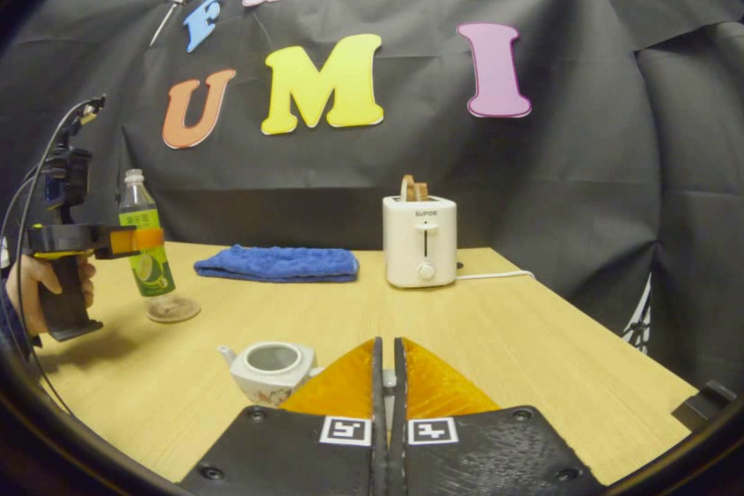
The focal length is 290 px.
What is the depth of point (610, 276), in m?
0.585
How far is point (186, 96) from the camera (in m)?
0.771
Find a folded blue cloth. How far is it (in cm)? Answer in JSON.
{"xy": [278, 263], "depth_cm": 56.0}
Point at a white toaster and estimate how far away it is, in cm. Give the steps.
Location: (420, 241)
Edge pixels: (383, 242), (456, 242)
Size in the image = 456 − 383 = 73 px
Physical size ≈ 12.7 cm
Distance = focal length × physical size ÷ size in the image = 290 × 12.7 ÷ 73 = 50.5 cm
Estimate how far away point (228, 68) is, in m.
0.759
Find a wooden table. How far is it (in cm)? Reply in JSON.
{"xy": [517, 350], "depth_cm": 27.7}
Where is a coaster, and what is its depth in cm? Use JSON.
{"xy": [174, 310], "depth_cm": 32.2}
